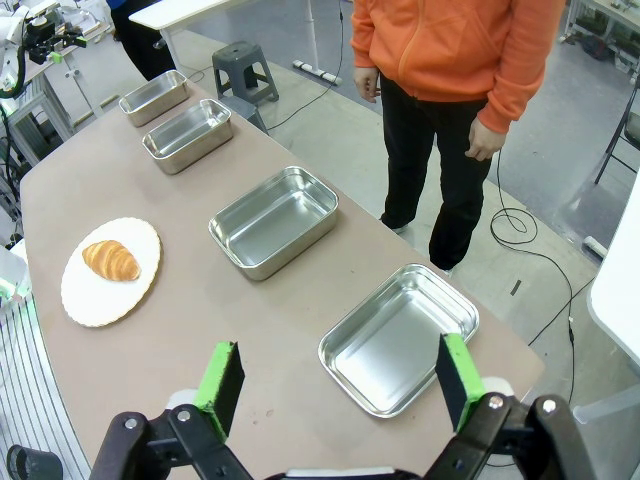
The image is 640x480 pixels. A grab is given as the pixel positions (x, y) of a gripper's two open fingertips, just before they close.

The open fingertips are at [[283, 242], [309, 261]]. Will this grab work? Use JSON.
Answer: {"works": true}

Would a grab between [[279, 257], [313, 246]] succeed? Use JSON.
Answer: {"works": false, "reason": "finger_hits_object"}

